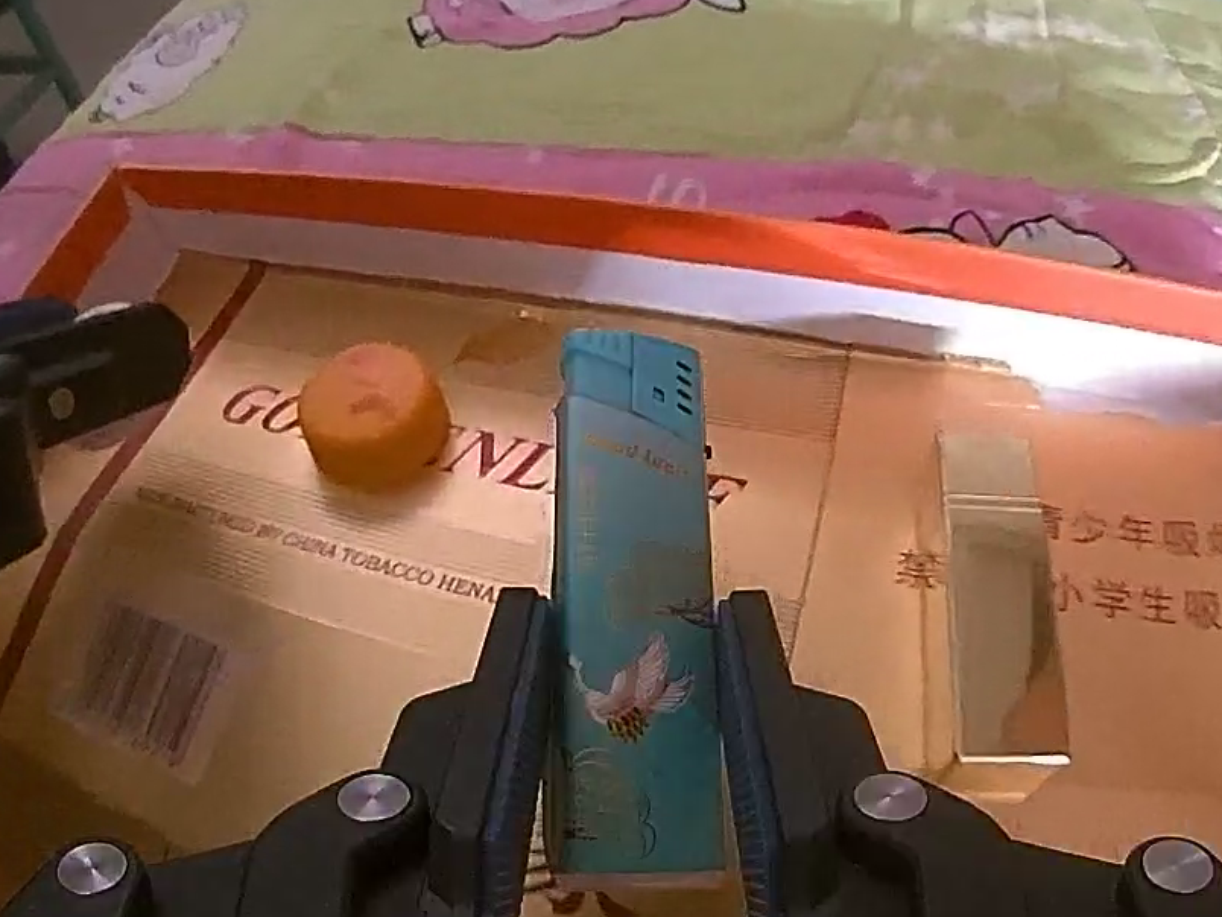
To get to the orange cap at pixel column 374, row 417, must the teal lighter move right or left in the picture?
left
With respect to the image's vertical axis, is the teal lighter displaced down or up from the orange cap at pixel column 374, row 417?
down
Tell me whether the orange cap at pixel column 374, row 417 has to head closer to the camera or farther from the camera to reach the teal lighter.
closer
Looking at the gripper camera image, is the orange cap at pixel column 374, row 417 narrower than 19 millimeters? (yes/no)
no
